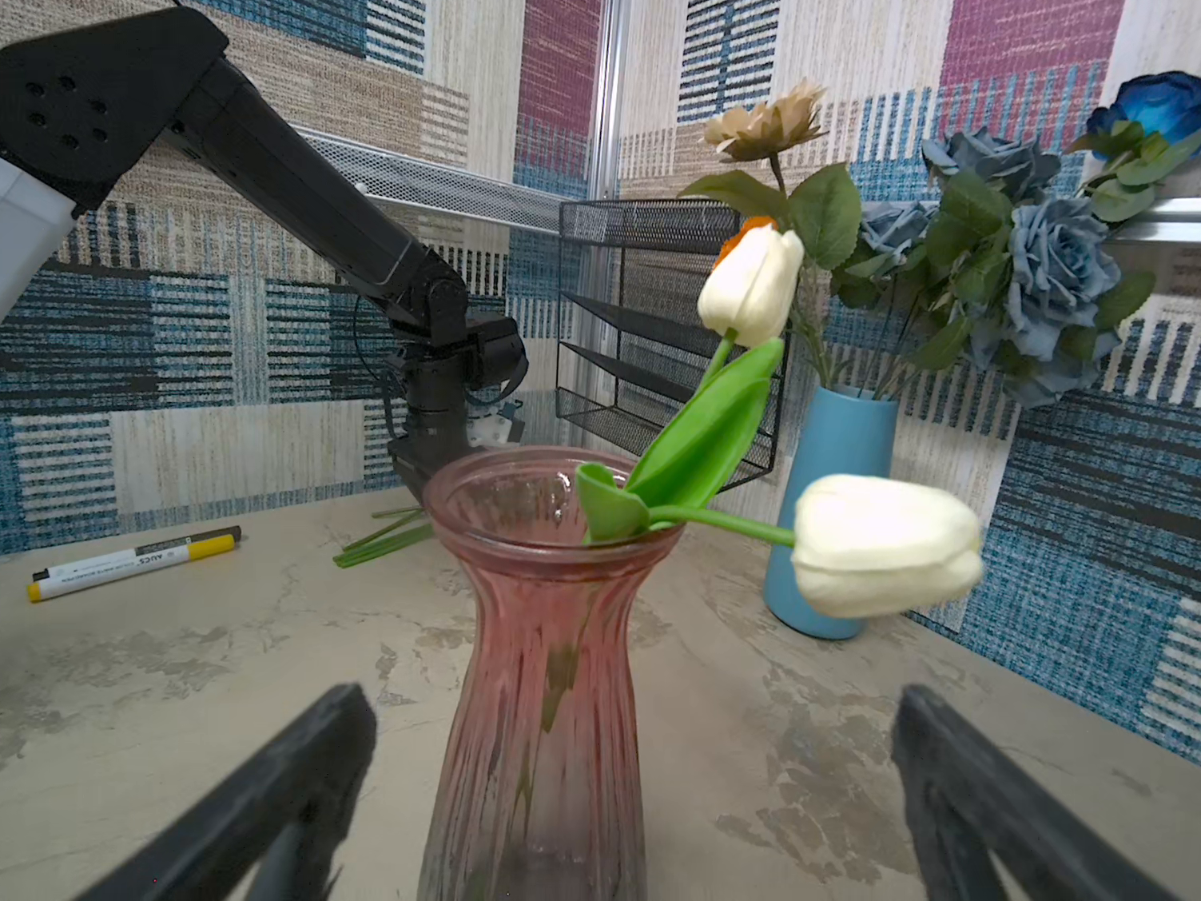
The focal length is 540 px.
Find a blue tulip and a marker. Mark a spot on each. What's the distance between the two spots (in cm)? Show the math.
Blue tulip: pixel (1174, 103), depth: about 38.6 cm
Marker: pixel (76, 576), depth: about 45.6 cm
Offset across the image: about 92.4 cm
Depth offset = 45.6 - 38.6 = 7.0 cm
Total distance = sqrt(offset across the image^2 + depth offset^2) = sqrt(92.4^2 + 7.0^2) = 92.7 cm
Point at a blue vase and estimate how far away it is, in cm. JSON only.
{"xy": [849, 426], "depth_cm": 47.3}
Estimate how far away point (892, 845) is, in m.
0.32
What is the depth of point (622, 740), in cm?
21.4
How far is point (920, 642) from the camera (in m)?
0.53
